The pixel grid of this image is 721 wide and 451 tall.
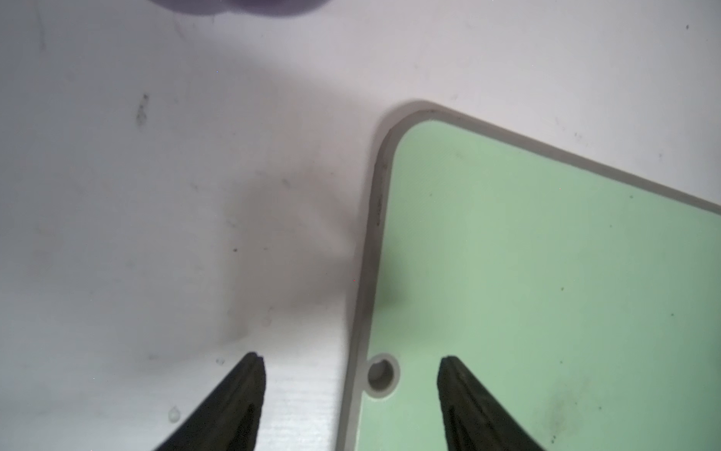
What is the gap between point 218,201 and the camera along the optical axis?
0.337ft

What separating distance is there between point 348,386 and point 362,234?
0.064m

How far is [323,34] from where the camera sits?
0.379ft

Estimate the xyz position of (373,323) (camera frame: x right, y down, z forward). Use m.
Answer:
(0.006, 0.041, 0.117)

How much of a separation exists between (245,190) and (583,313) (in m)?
0.201

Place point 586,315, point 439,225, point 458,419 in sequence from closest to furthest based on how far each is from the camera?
1. point 458,419
2. point 439,225
3. point 586,315

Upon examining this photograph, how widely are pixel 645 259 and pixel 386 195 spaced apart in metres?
0.195

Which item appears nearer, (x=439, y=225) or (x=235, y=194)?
(x=235, y=194)

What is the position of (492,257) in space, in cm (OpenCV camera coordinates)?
(6.9, 1.5, 13.7)

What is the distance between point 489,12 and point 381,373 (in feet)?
0.621

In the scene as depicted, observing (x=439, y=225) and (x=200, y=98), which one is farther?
(x=439, y=225)

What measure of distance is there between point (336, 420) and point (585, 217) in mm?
177

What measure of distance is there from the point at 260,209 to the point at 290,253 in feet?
0.070

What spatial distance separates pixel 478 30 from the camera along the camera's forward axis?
143mm

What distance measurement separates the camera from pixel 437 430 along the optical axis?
5.03 inches

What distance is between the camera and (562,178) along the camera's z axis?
6.05 inches

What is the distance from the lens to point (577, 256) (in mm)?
158

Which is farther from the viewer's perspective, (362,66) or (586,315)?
(586,315)

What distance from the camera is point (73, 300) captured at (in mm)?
88

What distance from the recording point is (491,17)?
0.480ft

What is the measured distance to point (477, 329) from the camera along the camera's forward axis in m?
0.135

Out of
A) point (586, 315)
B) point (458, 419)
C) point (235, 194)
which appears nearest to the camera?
point (458, 419)

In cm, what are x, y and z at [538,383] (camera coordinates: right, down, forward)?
(10.0, 8.3, 14.9)
